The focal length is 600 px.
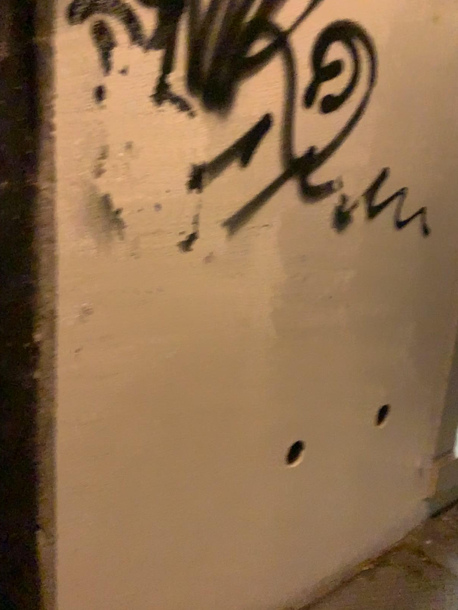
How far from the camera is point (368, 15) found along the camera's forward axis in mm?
1307

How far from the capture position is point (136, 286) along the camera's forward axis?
110cm

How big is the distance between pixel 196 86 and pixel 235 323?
0.49 meters

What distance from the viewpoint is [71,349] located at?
105 cm

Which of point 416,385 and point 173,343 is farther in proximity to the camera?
point 416,385

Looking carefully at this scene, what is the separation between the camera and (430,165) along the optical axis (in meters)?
1.64

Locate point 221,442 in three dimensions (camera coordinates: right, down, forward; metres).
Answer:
(-0.02, 0.31, 1.37)

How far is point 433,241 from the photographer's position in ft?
5.77

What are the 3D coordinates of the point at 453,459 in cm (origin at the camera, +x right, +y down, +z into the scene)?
(81, 56, 223)

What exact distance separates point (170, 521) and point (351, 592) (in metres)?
0.82

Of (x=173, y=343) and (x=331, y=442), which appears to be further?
(x=331, y=442)

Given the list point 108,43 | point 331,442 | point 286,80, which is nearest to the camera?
point 108,43

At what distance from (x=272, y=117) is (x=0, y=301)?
2.08 ft

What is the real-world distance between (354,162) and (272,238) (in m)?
0.30

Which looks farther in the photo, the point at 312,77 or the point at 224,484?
the point at 224,484

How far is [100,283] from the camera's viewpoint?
1050mm

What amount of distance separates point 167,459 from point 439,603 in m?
1.11

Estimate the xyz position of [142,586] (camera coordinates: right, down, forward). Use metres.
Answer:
(-0.18, 0.60, 1.31)

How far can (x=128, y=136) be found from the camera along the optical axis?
1.00 m

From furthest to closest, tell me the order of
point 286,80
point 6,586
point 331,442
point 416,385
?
1. point 416,385
2. point 331,442
3. point 286,80
4. point 6,586

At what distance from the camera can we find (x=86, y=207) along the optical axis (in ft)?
3.26

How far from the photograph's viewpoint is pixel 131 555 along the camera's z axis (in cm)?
126

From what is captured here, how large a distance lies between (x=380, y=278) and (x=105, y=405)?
845 mm
